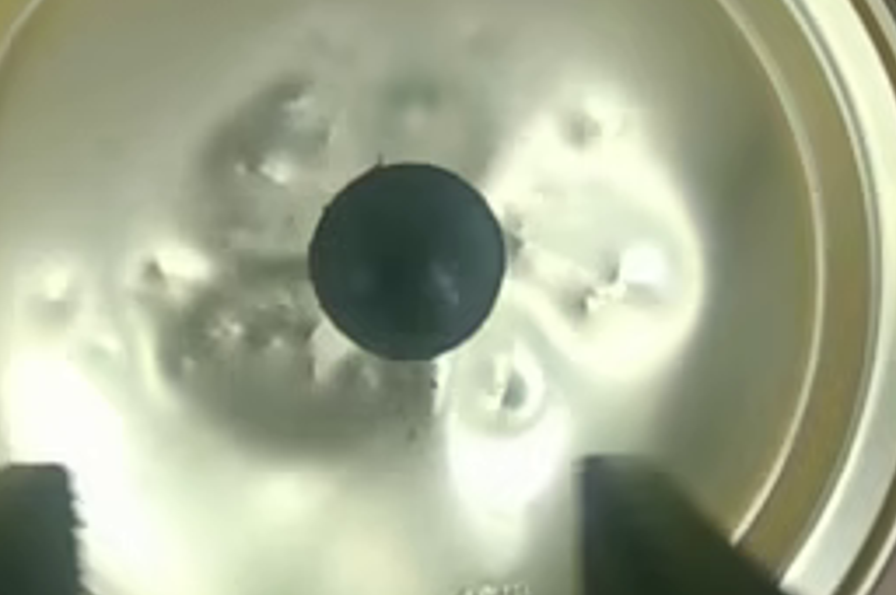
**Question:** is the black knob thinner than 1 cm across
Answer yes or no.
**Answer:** No

